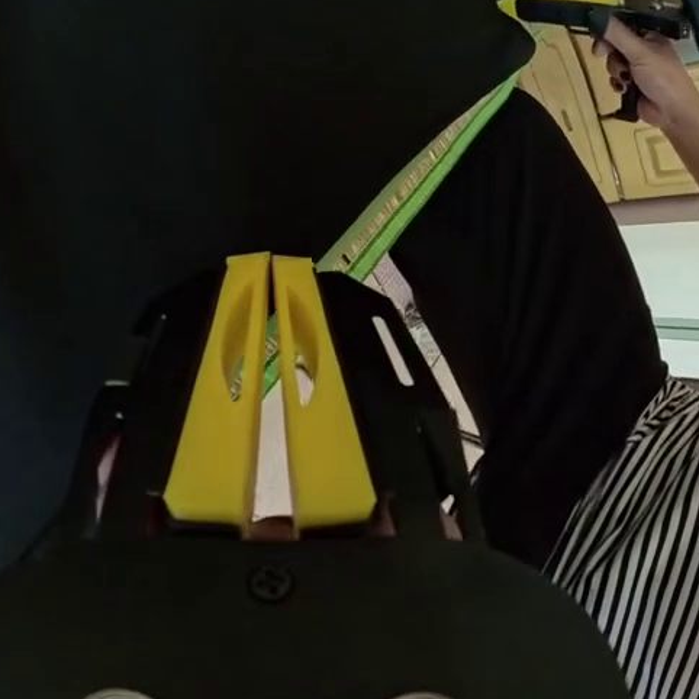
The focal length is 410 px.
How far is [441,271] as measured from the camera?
1.359ft

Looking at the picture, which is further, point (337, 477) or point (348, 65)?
point (348, 65)

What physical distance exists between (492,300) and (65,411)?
0.356 metres

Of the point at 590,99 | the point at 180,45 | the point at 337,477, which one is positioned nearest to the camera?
the point at 337,477

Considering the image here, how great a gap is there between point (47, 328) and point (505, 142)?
1.272 ft

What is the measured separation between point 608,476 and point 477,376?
0.557 feet

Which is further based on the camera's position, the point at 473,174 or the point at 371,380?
the point at 473,174

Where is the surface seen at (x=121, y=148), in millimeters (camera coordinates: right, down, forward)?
(-97, -85, 141)

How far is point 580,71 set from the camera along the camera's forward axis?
1.141 metres

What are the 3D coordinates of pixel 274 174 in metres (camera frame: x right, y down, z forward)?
(-0.037, -0.090, 0.195)

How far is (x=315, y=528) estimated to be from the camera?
68 mm

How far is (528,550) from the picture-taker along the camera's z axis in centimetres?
29.8

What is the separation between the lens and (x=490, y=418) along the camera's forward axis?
408mm

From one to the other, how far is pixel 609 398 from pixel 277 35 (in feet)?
1.213

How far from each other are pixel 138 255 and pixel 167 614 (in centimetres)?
15.0

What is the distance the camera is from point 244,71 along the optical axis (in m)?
0.172

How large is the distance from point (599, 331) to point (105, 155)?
391 millimetres

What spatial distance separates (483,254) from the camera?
37.5cm

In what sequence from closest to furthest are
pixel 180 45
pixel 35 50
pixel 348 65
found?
1. pixel 35 50
2. pixel 180 45
3. pixel 348 65

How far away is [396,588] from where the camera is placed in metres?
0.054

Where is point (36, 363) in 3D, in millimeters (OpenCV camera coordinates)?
(-125, 11, 134)

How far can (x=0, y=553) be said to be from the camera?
13.0 centimetres

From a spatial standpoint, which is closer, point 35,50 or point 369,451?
point 369,451
